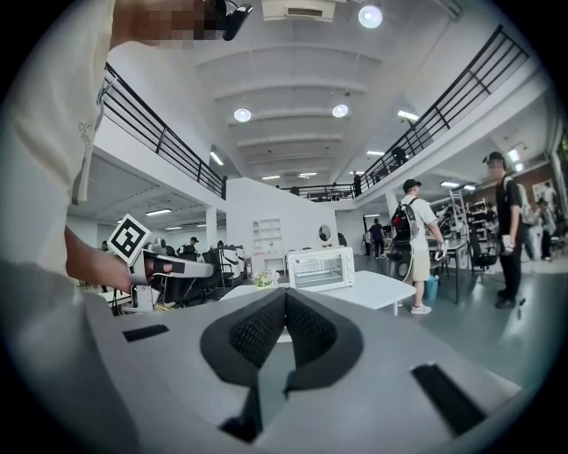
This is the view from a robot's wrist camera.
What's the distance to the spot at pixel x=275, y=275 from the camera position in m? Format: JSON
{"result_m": 0.83}
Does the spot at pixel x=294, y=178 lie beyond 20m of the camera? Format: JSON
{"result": false}
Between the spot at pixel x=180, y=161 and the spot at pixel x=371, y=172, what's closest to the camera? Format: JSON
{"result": "spot at pixel x=180, y=161"}
